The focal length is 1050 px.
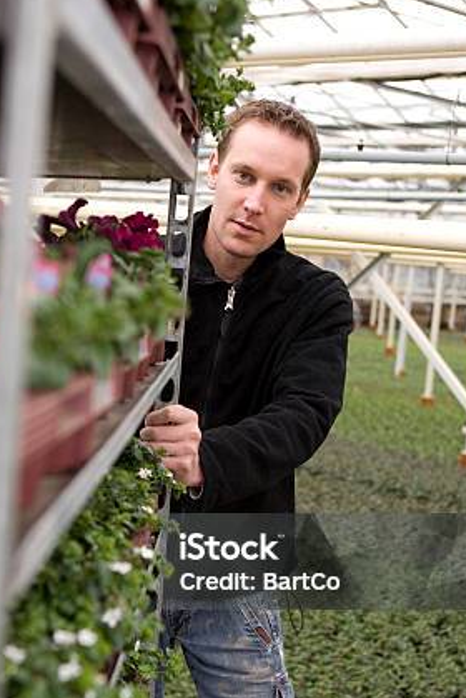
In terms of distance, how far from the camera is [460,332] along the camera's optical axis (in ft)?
73.3

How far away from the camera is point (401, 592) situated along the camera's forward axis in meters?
4.86

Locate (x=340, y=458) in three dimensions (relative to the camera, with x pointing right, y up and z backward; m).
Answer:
(0.80, -0.82, -7.75)

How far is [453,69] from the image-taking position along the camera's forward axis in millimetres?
3671

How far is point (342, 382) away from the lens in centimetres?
211

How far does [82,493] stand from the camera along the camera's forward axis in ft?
3.21

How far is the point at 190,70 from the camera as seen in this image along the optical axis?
157cm

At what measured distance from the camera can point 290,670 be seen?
12.9ft

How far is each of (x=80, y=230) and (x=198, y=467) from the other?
0.45m

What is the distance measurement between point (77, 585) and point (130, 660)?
1.90ft

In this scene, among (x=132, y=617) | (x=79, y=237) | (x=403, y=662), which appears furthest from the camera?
(x=403, y=662)

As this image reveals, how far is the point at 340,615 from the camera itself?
181 inches

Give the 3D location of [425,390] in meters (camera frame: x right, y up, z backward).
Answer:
(2.03, -0.44, -11.04)

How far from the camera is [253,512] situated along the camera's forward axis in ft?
7.11

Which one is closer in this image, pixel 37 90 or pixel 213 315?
pixel 37 90

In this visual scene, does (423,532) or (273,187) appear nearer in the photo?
(273,187)

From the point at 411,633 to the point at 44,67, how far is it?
4072mm

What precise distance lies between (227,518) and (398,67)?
238cm

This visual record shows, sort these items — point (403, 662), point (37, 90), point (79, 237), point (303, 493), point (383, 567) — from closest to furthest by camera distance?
point (37, 90) → point (79, 237) → point (403, 662) → point (383, 567) → point (303, 493)

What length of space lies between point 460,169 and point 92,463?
4.86 meters

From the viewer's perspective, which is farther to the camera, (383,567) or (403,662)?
(383,567)

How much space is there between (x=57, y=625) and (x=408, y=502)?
18.3 feet

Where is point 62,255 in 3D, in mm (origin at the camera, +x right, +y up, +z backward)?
(-206, 113, -1275)
